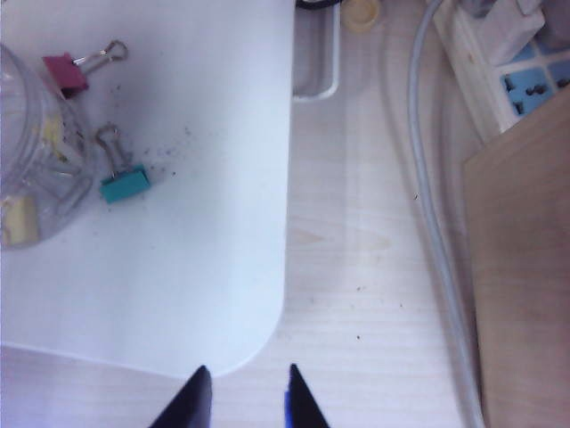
Estimate depth: the table at (206, 268). Reply in plain English. I'd estimate 23.6 centimetres.
the depth at the pink clip at (67, 72)? Reply in plain English. Estimated at 25.0 centimetres.
Guess how far the spot at pixel (385, 177) is from the lens. Reply in plain English. It's 32.0 centimetres away.
